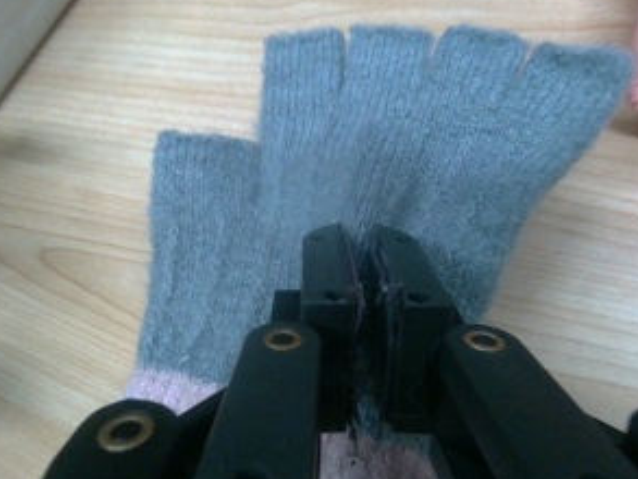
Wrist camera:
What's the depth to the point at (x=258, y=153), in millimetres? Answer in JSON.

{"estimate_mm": 117}

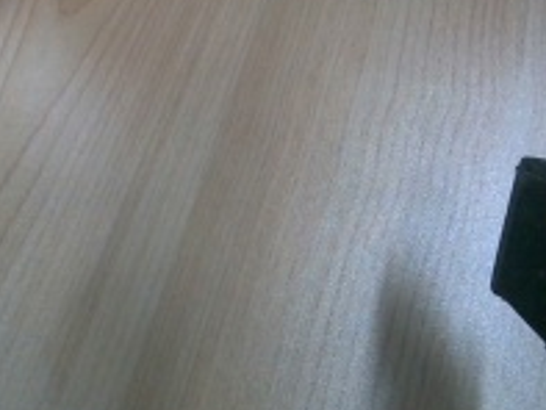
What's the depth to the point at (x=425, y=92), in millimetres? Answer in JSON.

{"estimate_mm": 138}

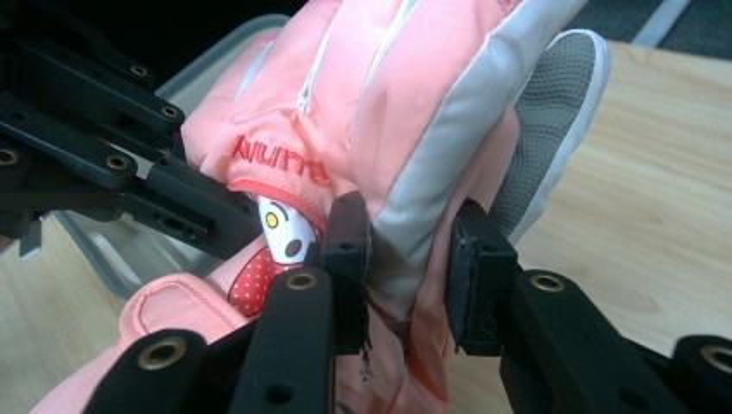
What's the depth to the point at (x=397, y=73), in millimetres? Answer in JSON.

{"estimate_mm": 78}

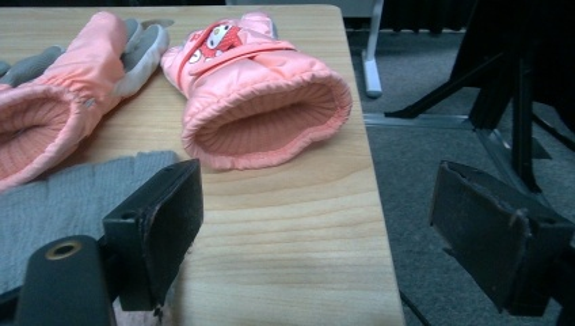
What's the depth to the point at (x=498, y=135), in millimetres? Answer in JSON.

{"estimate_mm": 1134}

